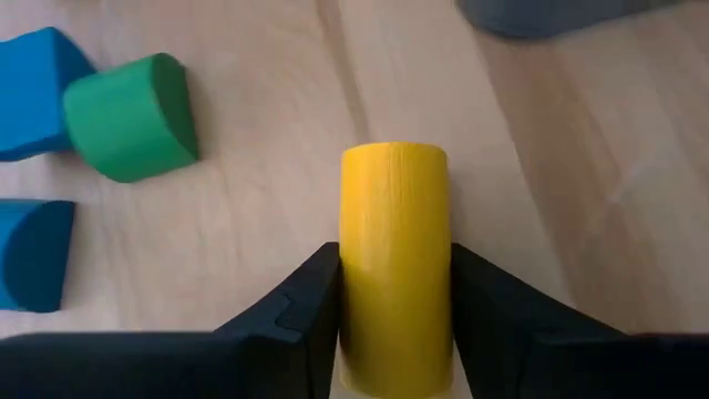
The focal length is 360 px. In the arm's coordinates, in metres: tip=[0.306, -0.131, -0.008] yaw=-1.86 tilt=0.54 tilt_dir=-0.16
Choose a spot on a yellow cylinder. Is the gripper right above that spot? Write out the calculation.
Yellow cylinder: at (394, 205)
Going straight down, the gripper lands at: (390, 265)
Gap right in the picture ≈ 0.001 m
Gap up in the picture ≈ 0.014 m
Picture right, in the arm's axes = (cos(yaw), sin(yaw)) = (cos(-1.86), sin(-1.86)) = (-0.285, -0.958)
Picture up, in the arm's axes = (-sin(yaw), cos(yaw)) = (0.958, -0.285)
Move = gap right * picture right + gap up * picture up = 0.001 * (-0.285, -0.958) + 0.014 * (0.958, -0.285) = (0.013, -0.005) m
New position = tip + move = (0.306, -0.131) + (0.013, -0.005) = (0.319, -0.136) m
Length of the move = sqrt(0.013^2 + (-0.005)^2) = 0.014 m
Lined up (within 0.02 m)? 0.014 < 0.02, so yes
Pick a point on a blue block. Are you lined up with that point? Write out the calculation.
Blue block: at (45, 62)
Going straight down, the gripper lands at: (390, 265)
Gap right in the picture ≈ -0.105 m
Gap up in the picture ≈ 0.062 m
Picture right, in the arm's axes = (cos(yaw), sin(yaw)) = (cos(-1.86), sin(-1.86)) = (-0.285, -0.958)
Picture up, in the arm's axes = (-sin(yaw), cos(yaw)) = (0.958, -0.285)
Move = gap right * picture right + gap up * picture up = -0.105 * (-0.285, -0.958) + 0.062 * (0.958, -0.285) = (0.089, 0.083) m
New position = tip + move = (0.306, -0.131) + (0.089, 0.083) = (0.395, -0.048) m
Length of the move = sqrt(0.089^2 + 0.083^2) = 0.122 m
Lined up (within 0.02 m)? 0.122 >= 0.02, so no
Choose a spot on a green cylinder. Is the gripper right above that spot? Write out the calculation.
Green cylinder: at (126, 104)
Going straight down, the gripper lands at: (390, 265)
Gap right in the picture ≈ -0.076 m
Gap up in the picture ≈ 0.046 m
Picture right, in the arm's axes = (cos(yaw), sin(yaw)) = (cos(-1.86), sin(-1.86)) = (-0.285, -0.958)
Picture up, in the arm's axes = (-sin(yaw), cos(yaw)) = (0.958, -0.285)
Move = gap right * picture right + gap up * picture up = -0.076 * (-0.285, -0.958) + 0.046 * (0.958, -0.285) = (0.066, 0.060) m
New position = tip + move = (0.306, -0.131) + (0.066, 0.060) = (0.372, -0.071) m
Length of the move = sqrt(0.066^2 + 0.060^2) = 0.089 m
Lined up (within 0.02 m)? 0.089 >= 0.02, so no
